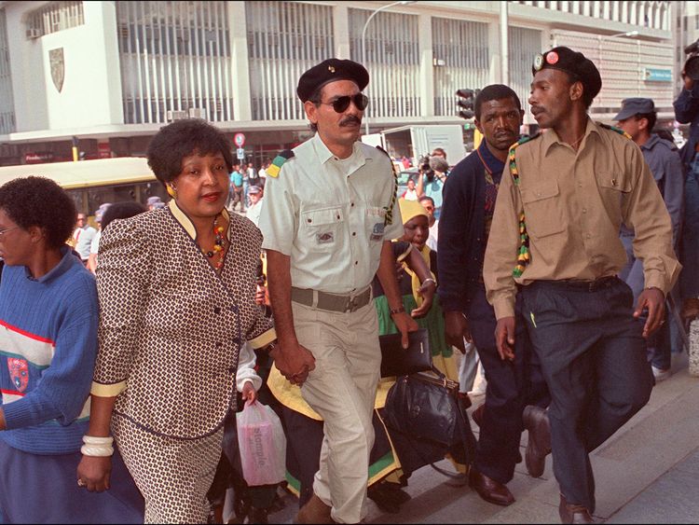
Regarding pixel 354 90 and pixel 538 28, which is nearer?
pixel 354 90

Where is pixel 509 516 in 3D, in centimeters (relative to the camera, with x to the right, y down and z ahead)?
(68, 108, 342)

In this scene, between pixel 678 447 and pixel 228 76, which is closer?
pixel 678 447

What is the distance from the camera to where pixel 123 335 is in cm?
255

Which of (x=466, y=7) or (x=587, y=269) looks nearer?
(x=587, y=269)

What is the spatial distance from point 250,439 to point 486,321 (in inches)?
50.3

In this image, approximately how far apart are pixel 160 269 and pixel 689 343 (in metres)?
4.40

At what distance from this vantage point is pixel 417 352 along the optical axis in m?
3.89

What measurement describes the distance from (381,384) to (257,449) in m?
0.75

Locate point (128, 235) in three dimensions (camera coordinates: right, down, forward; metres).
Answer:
(-0.71, -0.09, 2.56)

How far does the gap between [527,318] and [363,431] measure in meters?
0.89

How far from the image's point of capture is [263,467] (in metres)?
3.70

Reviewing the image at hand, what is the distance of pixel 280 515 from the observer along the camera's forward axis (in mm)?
4082

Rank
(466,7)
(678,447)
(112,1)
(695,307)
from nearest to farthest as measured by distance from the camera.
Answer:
(678,447) → (695,307) → (112,1) → (466,7)

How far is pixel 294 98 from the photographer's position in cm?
4859

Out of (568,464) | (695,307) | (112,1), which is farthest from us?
(112,1)

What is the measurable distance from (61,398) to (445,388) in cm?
183

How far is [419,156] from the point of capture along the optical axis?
29.8m

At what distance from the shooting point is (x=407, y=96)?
179 ft

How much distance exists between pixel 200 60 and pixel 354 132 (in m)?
43.2

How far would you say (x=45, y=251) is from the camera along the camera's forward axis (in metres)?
2.75

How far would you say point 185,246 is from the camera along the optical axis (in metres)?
2.67

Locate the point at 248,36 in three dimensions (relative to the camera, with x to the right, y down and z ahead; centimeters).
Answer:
(-585, -1305, 4634)
